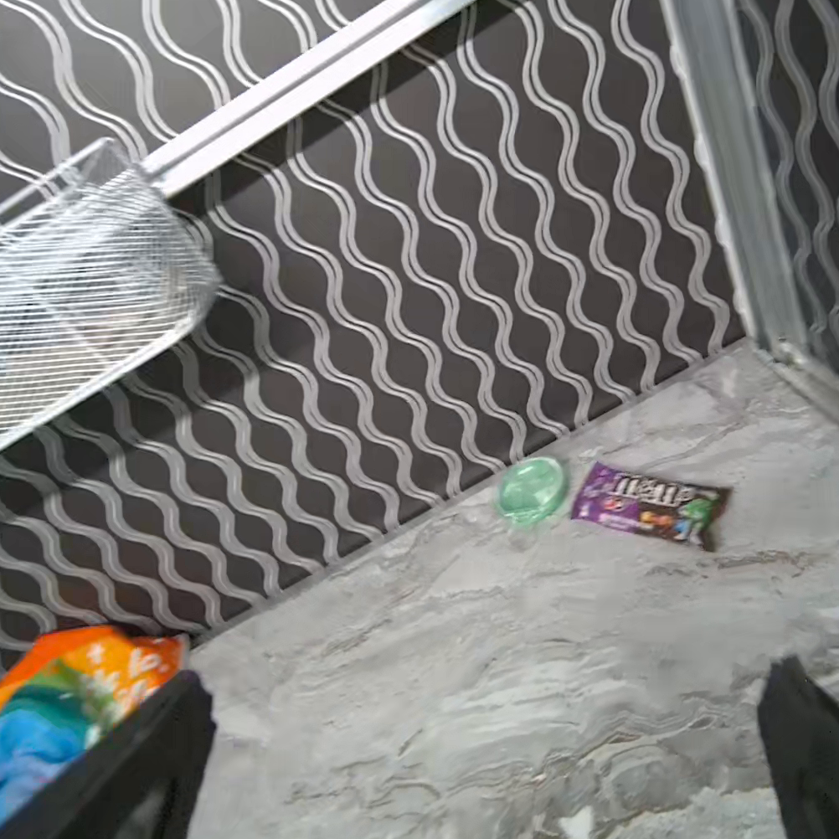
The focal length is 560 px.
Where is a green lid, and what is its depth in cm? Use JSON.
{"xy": [534, 483], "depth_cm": 54.6}
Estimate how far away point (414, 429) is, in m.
0.61
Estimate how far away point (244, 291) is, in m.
0.52
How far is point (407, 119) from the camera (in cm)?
47.8
